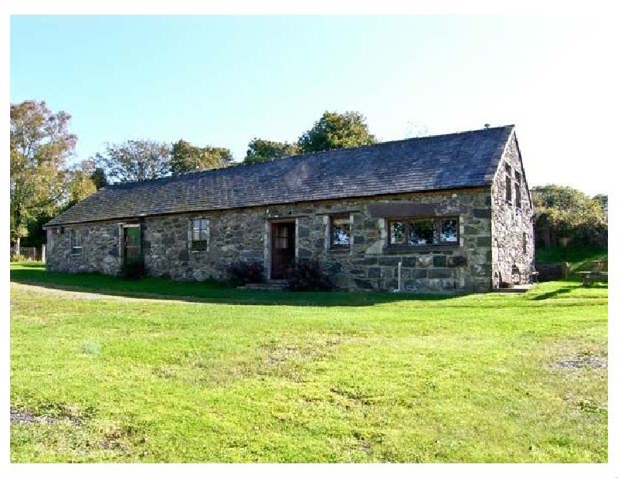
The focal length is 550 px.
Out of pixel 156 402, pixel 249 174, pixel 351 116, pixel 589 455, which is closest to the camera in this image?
pixel 589 455

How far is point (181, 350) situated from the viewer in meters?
7.18

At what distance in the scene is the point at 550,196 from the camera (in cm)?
2920

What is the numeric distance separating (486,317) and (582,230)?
1737cm

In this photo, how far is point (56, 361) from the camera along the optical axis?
6.58m

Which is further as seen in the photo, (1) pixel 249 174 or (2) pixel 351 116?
(2) pixel 351 116

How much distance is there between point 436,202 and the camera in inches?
605

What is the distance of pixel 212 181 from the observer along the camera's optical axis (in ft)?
73.9

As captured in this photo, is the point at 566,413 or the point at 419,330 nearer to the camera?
the point at 566,413

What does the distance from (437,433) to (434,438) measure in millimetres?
94

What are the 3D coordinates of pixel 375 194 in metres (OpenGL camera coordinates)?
(1.93, 1.29, -16.11)

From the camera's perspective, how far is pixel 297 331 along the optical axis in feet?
27.4

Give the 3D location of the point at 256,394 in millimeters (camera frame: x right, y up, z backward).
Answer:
(-531, -1565, -5516)

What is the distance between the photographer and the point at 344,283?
54.7 feet

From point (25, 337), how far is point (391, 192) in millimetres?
10590

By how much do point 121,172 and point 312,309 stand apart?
47.8 metres

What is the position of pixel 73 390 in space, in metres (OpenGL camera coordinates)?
(-2.38, -1.53, -5.57)

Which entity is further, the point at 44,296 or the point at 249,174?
the point at 249,174

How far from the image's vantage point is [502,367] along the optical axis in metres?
6.34

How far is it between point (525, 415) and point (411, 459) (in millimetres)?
1400

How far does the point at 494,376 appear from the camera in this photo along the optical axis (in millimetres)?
6039

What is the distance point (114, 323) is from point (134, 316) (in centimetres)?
91

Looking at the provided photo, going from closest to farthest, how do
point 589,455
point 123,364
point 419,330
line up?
1. point 589,455
2. point 123,364
3. point 419,330
